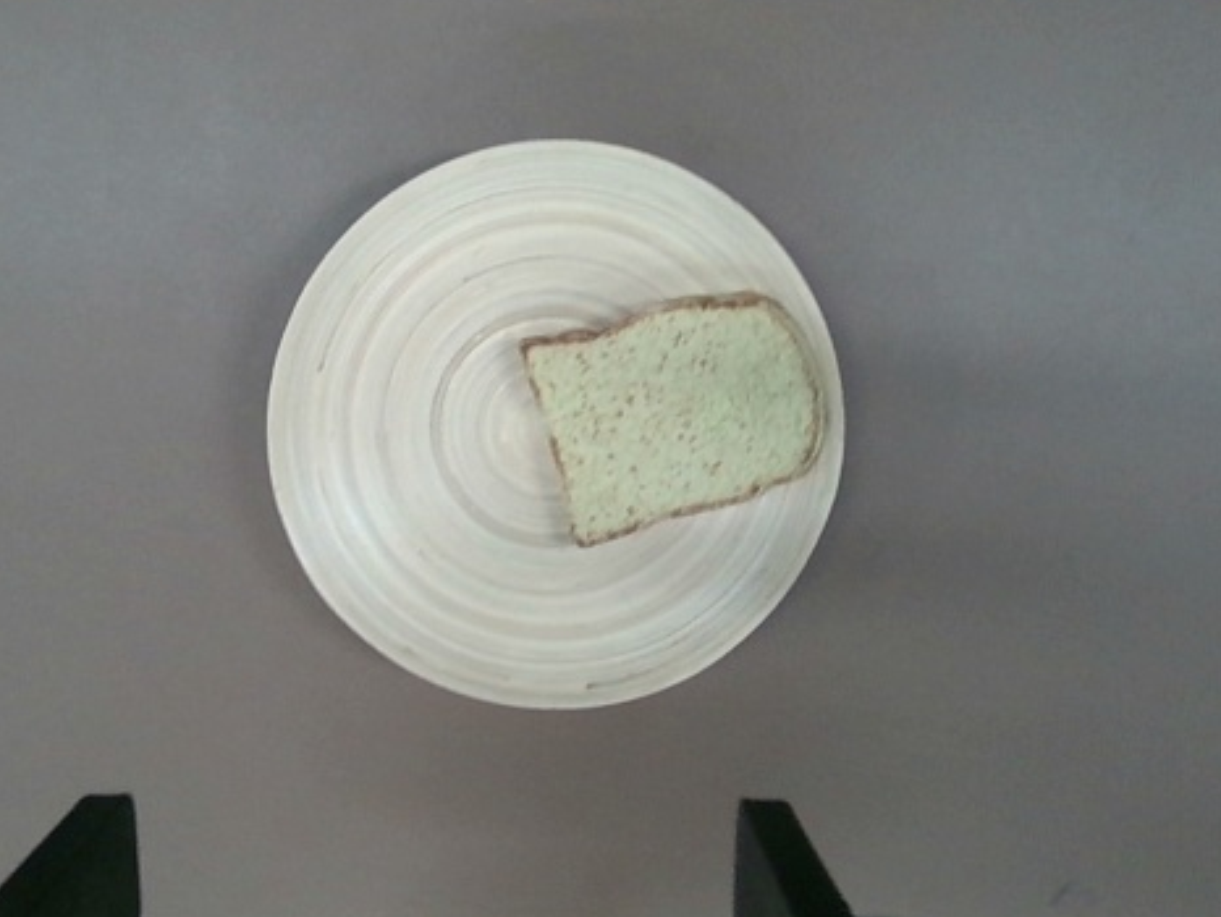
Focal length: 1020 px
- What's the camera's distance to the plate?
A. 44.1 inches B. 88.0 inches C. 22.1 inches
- C
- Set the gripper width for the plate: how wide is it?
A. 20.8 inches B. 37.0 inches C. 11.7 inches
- C
